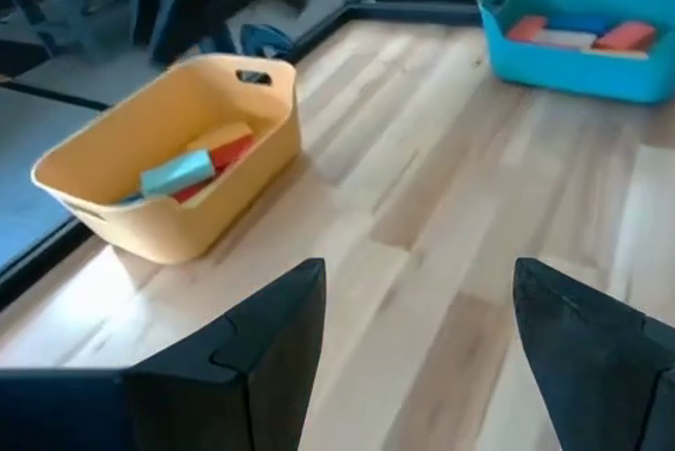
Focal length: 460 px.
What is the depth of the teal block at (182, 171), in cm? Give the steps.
Real size ~ 6.1 cm
Opposite edges: (142, 189), (209, 160)
Apparent size = sqrt((209 - 142)**2 + (189 - 160)**2) = 73 px
Distance = focal length * real size / apparent size = 460 * 6.1 / 73 = 38.4 cm
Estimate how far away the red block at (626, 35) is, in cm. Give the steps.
Real size ~ 5.1 cm
Opposite edges: (604, 35), (654, 37)
Apparent size = sqrt((654 - 604)**2 + (37 - 35)**2) = 50 px
Distance = focal length * real size / apparent size = 460 * 5.1 / 50 = 46.9 cm
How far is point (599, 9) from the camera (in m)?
0.500
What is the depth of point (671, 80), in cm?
39.0
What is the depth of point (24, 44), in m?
3.302
